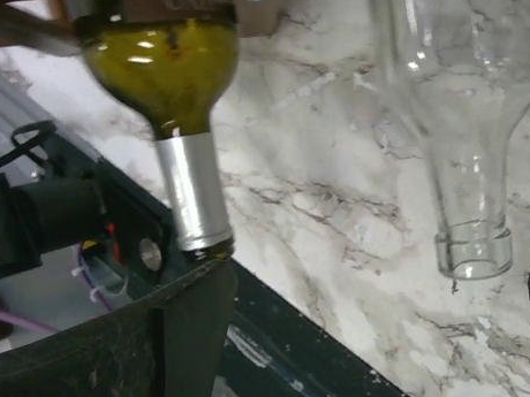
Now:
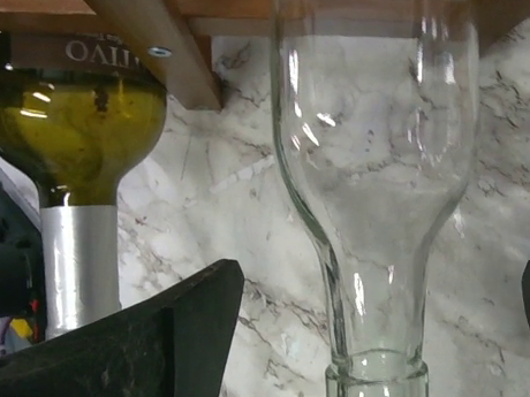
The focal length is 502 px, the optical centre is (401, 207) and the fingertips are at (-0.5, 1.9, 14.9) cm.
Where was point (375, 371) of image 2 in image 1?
[469, 235]
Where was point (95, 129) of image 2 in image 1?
[190, 67]
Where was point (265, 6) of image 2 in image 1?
out of view
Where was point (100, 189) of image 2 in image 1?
[196, 119]
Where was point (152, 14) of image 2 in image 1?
out of view
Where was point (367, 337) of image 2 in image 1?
[461, 212]
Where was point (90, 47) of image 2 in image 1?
out of view
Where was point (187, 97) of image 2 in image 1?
[251, 28]
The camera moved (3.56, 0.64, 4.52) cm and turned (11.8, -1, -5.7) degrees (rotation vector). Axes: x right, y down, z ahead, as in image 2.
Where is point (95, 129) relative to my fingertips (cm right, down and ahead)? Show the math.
In image 1: (190, 67)
Lens distortion: small
Corrected for the turn = (190, 67) rotated by (-11.8, 1, 5.7) degrees = (217, 156)
Parallax in x = 217 - 95 = 122 px
Pixels from centre = 217 - 401 = -184 px
Depth = (focal length * move right - pixels from centre * move ahead) / parallax = (502 * 3.56 - (-184) * 4.52) / 122 = (1787.12 - (-831.68)) / 122 = 2618.8 / 122 = 21.5 cm
Right of the camera: about -13.3 cm
Down from the camera: about -3.4 cm
Offset = (right, down, depth) - fingertips = (-13.3, -3.4, 21.5) - (-0.5, 1.9, 14.9) = (-12.8, -5.3, 6.6) cm
Between the fingers? no
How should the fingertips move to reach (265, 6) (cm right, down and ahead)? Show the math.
In image 1: out of view, so can't triangulate
Estimated depth: about 17.1 cm
Right of the camera = (x - centre x) * depth / focal length = (265 - 401) * 17.1 / 502 = -4.6 cm
Down from the camera = (y - centre y) * depth / focal length = (6 - 207) * 17.1 / 502 = -6.8 cm
Offset = (right, down, depth) - fingertips = (-4.6, -6.8, 17.1) - (-0.5, 1.9, 14.9) = (-4.1, -8.7, 2.2) cm
Between the fingers? no
